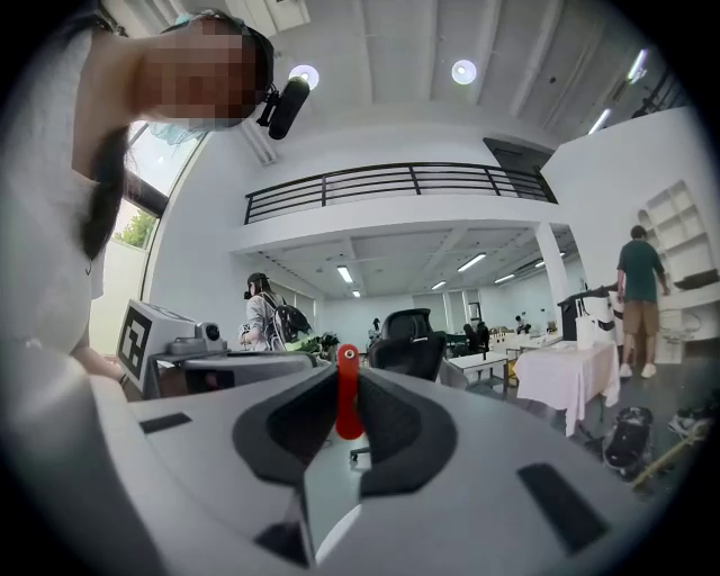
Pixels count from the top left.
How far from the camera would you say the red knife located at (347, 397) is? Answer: Depth: 9.9 cm.
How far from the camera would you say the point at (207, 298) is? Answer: Depth: 197.0 cm.
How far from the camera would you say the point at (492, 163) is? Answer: Depth: 235.5 cm.
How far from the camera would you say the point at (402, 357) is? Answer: Depth: 86.1 cm.
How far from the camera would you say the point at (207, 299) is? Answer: Depth: 196.9 cm.
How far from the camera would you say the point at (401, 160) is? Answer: Depth: 254.5 cm.
